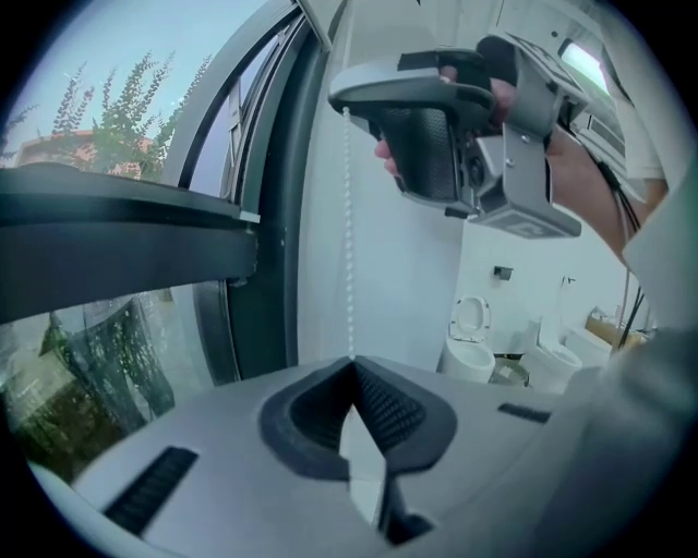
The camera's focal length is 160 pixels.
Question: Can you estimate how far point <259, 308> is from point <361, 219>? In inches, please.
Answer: Close to 8.1 in.

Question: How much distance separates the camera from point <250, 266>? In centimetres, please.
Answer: 22.1 cm from the camera.

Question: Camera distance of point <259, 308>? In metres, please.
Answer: Looks like 0.239 m.

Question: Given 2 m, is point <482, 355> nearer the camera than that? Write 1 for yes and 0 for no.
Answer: 1

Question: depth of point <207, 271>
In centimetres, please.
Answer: Maybe 15.7 cm.

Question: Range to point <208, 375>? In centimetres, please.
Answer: I'd say 33.5 cm.

